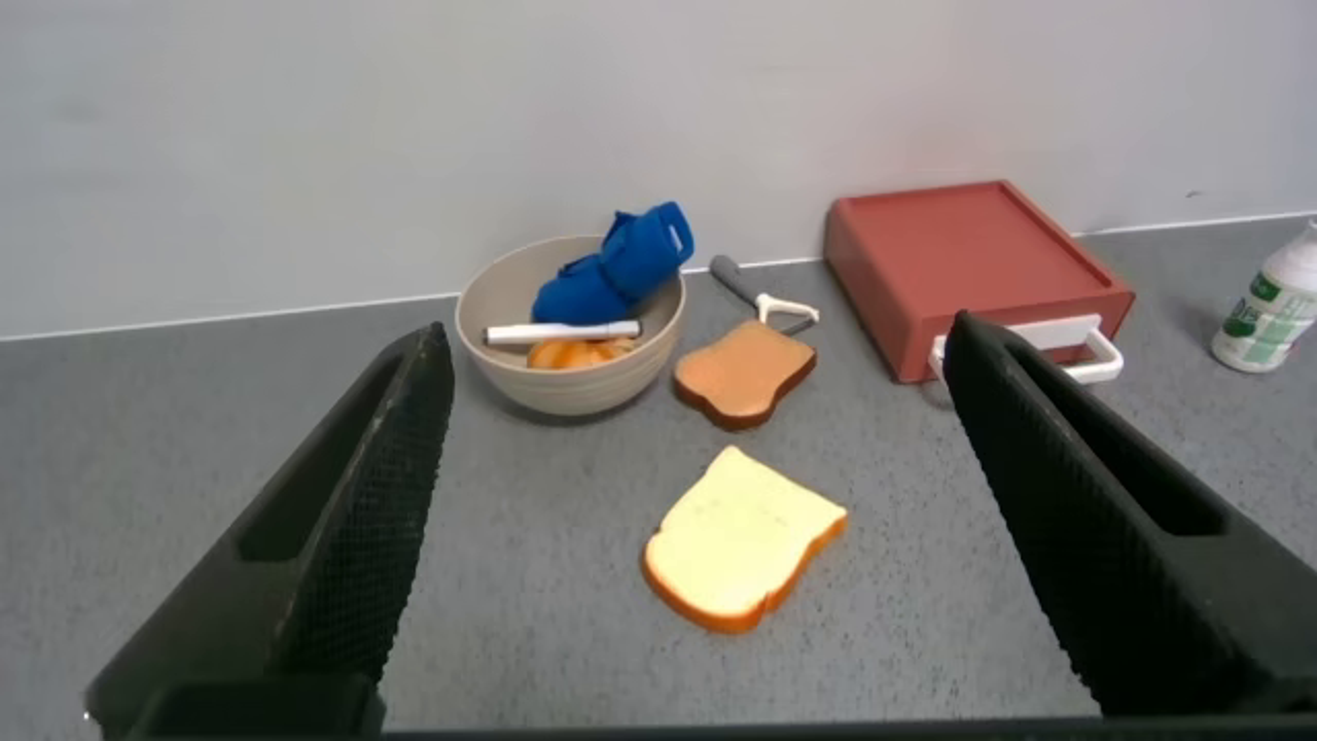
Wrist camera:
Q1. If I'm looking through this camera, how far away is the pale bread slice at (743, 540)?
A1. approx. 38.6 cm

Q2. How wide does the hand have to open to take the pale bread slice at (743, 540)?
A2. approx. 10.3 cm

